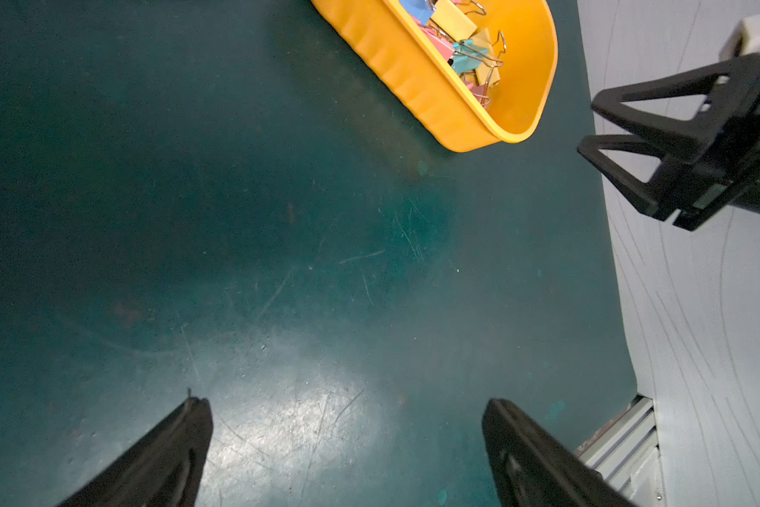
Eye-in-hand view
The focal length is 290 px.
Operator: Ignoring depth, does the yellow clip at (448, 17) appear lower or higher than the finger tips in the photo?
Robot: The yellow clip at (448, 17) is higher in the photo.
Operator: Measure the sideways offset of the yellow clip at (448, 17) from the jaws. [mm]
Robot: About 96 millimeters right.
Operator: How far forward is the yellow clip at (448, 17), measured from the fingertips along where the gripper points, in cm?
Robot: Roughly 28.1 centimeters.
